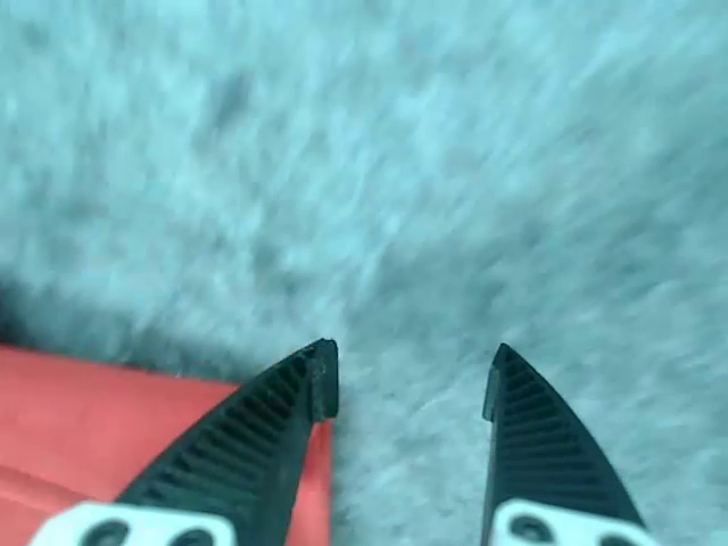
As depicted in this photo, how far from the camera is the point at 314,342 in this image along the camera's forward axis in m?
0.13

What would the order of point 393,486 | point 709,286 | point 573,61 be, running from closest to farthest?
point 573,61 → point 709,286 → point 393,486

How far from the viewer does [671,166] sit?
0.10 meters

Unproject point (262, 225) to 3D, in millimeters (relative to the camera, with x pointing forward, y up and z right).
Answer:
(113, 11, -25)

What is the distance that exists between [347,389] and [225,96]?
3.07 inches

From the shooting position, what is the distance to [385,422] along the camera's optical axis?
0.465 feet

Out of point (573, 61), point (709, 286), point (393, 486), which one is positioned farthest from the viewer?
point (393, 486)

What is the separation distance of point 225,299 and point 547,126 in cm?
8.1

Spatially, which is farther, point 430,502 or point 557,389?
point 430,502

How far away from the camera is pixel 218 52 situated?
9.5 centimetres

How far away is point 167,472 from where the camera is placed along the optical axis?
8.4cm

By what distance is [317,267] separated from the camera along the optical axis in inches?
4.63

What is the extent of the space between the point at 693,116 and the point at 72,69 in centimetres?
11.8

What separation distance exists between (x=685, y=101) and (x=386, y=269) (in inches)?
2.60

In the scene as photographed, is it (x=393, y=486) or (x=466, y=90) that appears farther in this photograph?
(x=393, y=486)

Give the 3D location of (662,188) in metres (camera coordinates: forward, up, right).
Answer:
(0.103, 0.017, 0.057)

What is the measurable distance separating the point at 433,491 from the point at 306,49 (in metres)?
0.13

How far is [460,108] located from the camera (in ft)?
0.32

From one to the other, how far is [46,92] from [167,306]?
52 mm

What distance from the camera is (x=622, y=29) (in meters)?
0.09

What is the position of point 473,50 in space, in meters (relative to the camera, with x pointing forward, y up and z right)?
(0.092, 0.040, 0.018)

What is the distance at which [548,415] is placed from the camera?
10.1 centimetres

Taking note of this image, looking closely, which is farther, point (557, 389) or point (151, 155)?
point (557, 389)
